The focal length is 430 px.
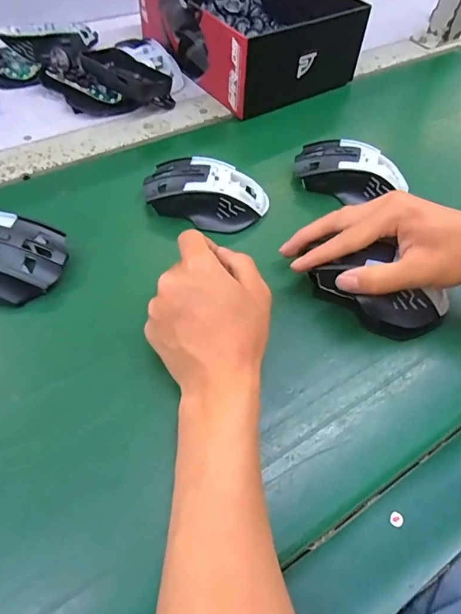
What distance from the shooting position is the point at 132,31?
24.50 inches

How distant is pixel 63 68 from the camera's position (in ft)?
1.643

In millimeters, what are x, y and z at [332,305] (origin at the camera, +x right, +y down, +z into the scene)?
(84, -2, 357)

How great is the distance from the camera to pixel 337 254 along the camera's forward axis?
330 millimetres

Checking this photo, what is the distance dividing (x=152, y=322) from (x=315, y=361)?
127mm

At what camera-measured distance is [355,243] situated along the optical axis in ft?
1.060

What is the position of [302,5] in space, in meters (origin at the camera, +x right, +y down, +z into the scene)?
(0.097, -0.404, 0.574)

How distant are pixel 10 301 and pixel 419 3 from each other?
2.757 feet

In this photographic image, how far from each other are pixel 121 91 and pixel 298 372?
384mm

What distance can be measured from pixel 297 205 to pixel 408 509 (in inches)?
11.09

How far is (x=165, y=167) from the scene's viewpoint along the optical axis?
416mm

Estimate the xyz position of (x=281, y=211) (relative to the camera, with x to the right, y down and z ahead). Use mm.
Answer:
(50, -94, 422)

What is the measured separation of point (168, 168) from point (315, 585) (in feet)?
1.150

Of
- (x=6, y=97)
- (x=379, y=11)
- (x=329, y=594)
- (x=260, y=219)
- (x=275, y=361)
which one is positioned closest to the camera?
(x=329, y=594)

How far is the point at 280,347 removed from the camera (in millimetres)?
336

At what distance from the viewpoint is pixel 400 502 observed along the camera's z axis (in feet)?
0.901

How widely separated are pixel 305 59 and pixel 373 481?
454 millimetres

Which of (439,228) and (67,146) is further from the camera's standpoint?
(67,146)

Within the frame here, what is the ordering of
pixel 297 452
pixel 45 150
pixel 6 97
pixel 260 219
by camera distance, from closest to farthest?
1. pixel 297 452
2. pixel 260 219
3. pixel 45 150
4. pixel 6 97

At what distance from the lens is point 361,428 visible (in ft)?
0.978

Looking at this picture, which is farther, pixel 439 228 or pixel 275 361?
pixel 275 361

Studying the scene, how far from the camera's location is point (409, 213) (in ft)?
0.981

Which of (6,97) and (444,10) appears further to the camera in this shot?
(444,10)
